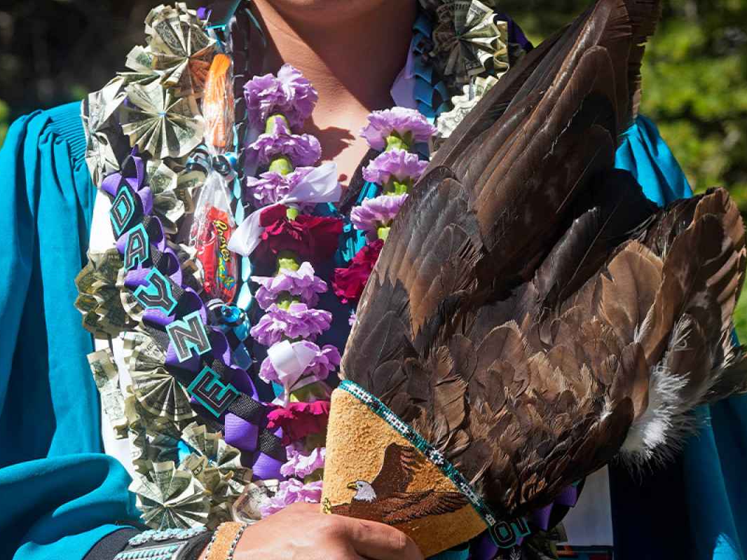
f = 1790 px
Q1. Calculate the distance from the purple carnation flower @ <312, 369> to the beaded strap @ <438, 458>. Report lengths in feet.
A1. ~0.6 ft.

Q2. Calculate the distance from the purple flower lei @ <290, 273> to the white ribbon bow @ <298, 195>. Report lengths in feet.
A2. ~0.2 ft.

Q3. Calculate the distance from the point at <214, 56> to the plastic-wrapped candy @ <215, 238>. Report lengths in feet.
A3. ~0.5 ft.

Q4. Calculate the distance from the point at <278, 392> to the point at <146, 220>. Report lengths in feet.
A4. ~0.5 ft.

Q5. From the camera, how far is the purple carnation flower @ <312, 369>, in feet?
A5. ~4.3 ft.

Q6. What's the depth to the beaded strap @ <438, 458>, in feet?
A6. ~3.9 ft.

